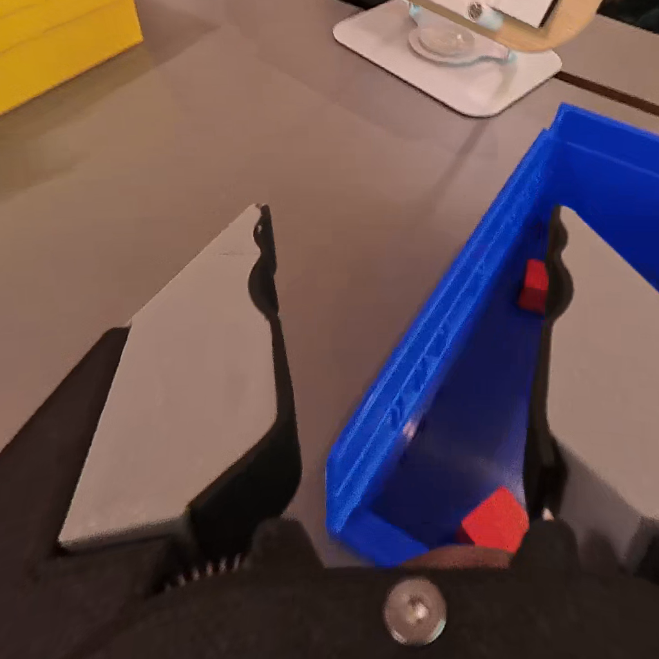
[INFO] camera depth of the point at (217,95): 50.2 centimeters
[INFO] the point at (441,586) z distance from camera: 5.5 centimeters
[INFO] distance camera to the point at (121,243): 40.8 centimeters
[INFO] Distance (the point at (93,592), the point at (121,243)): 37.8 centimeters
